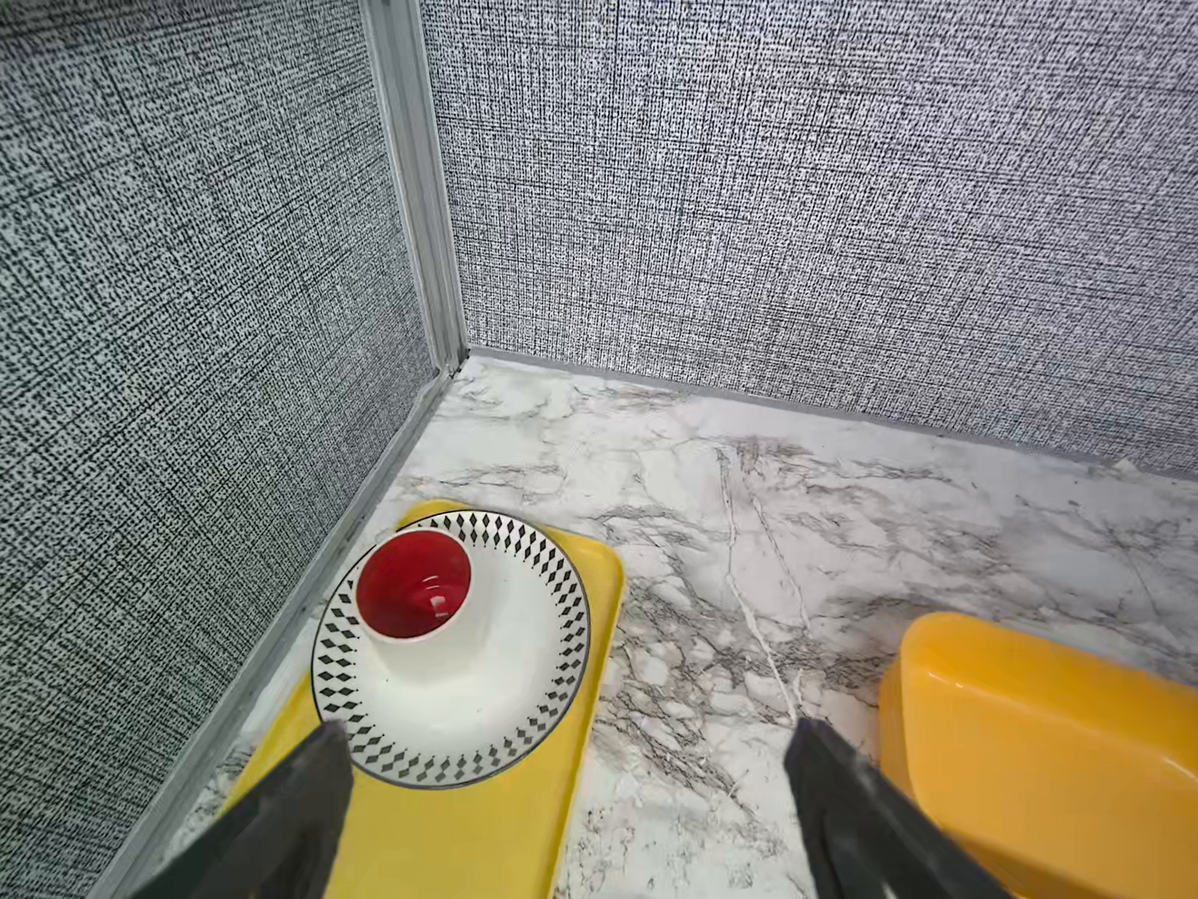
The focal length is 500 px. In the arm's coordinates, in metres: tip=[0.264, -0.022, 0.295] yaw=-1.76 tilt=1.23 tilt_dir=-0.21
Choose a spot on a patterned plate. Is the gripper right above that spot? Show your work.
Patterned plate: pixel (438, 735)
Where the gripper would land: (545, 897)
Gap right in the image ≈ -0.076 m
Gap up in the image ≈ 0.081 m
Image right, in the arm's axes = (cos(yaw), sin(yaw)) = (cos(-1.76), sin(-1.76)) = (-0.188, -0.982)
Image up, in the arm's axes = (-sin(yaw), cos(yaw)) = (0.982, -0.188)
Move = gap right * image right + gap up * image up = -0.076 * (-0.188, -0.982) + 0.081 * (0.982, -0.188) = (0.094, 0.059) m
Target = tip + move = (0.264, -0.022) + (0.094, 0.059) = (0.358, 0.037) m
Length of the move = sqrt(0.094^2 + 0.059^2) = 0.111 m
Lined up (within 0.02 m)? 0.111 >= 0.02, so no
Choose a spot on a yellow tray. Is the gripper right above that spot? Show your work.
Yellow tray: pixel (473, 840)
Where the gripper would land: (545, 897)
Gap right in the image ≈ -0.046 m
Gap up in the image ≈ 0.026 m
Image right, in the arm's axes = (cos(yaw), sin(yaw)) = (cos(-1.76), sin(-1.76)) = (-0.188, -0.982)
Image up, in the arm's axes = (-sin(yaw), cos(yaw)) = (0.982, -0.188)
Move = gap right * image right + gap up * image up = -0.046 * (-0.188, -0.982) + 0.026 * (0.982, -0.188) = (0.034, 0.040) m
Target = tip + move = (0.264, -0.022) + (0.034, 0.040) = (0.298, 0.018) m
Length of the move = sqrt(0.034^2 + 0.040^2) = 0.052 m
Lined up (within 0.02 m)? 0.052 >= 0.02, so no
